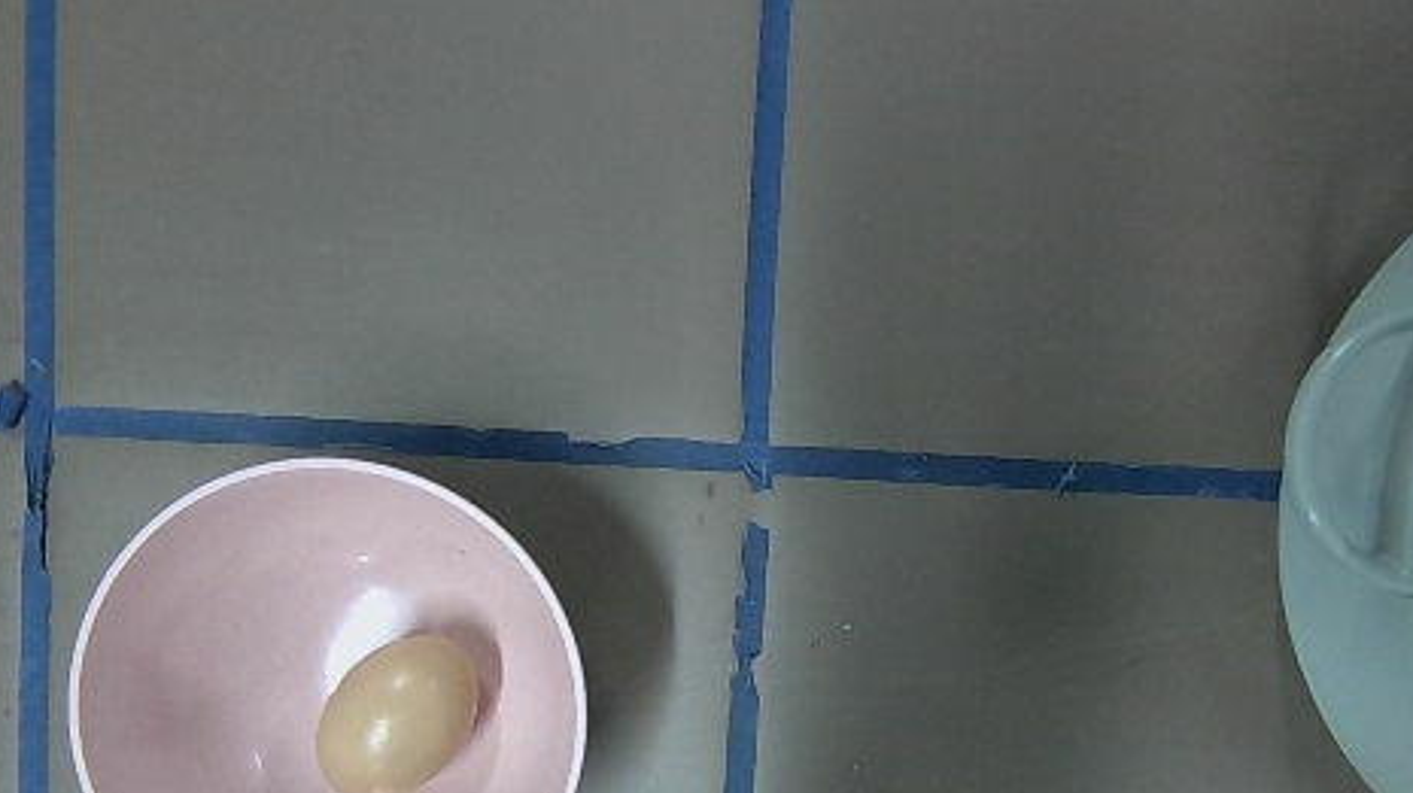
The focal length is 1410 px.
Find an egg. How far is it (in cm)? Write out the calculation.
Location: (399, 712)
Edges: (331, 783), (464, 650)
Size in the image = sqrt((464 - 331)^2 + (783 - 650)^2) = 188 px
Actual size ≈ 5.8 cm
Distance = focal length * actual size / size in the image = 1410 * 5.8 / 188 = 43.5 cm
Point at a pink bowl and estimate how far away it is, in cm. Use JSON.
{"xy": [229, 618], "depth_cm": 45.4}
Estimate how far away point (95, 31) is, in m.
0.46
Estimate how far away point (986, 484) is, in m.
0.47
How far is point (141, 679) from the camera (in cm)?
42.9
